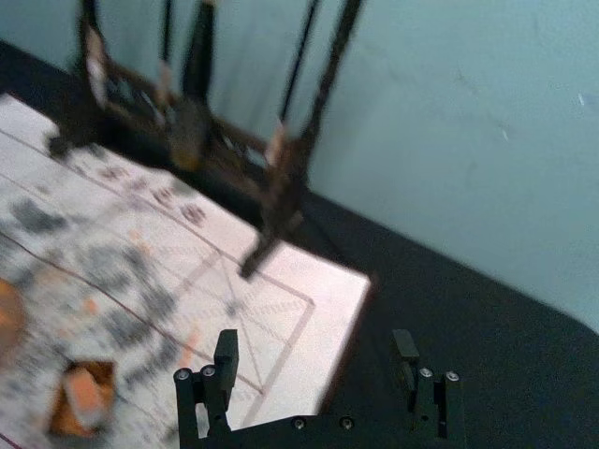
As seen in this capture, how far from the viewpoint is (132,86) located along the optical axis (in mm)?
355

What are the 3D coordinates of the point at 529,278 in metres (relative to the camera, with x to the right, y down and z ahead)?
(0.265, 0.061, 0.417)

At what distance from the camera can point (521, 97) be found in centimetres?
33.6

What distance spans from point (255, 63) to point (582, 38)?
0.307 m

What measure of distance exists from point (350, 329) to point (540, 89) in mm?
274

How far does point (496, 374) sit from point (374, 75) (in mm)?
308

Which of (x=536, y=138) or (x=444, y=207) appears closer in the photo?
(x=536, y=138)

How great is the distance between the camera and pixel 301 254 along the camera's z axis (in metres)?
0.373

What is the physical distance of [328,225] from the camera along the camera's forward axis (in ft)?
1.381

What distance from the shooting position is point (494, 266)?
1.397 ft

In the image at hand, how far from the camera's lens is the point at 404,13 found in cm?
33.9

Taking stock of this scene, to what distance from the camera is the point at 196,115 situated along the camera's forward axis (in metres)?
0.306

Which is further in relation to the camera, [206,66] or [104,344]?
[206,66]

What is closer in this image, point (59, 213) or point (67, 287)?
point (67, 287)

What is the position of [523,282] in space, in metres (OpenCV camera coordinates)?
(0.261, 0.066, 0.422)

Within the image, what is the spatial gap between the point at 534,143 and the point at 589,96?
5.3 centimetres

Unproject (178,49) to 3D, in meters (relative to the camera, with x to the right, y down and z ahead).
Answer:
(-0.146, -0.217, 0.451)

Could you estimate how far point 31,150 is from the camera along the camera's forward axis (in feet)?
1.268

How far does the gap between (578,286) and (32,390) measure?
50.4cm

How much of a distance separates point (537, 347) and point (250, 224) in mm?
316

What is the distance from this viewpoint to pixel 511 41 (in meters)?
0.320

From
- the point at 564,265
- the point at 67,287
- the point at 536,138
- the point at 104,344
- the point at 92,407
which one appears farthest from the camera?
the point at 564,265

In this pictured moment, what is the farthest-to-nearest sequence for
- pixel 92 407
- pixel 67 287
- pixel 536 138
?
pixel 536 138, pixel 67 287, pixel 92 407
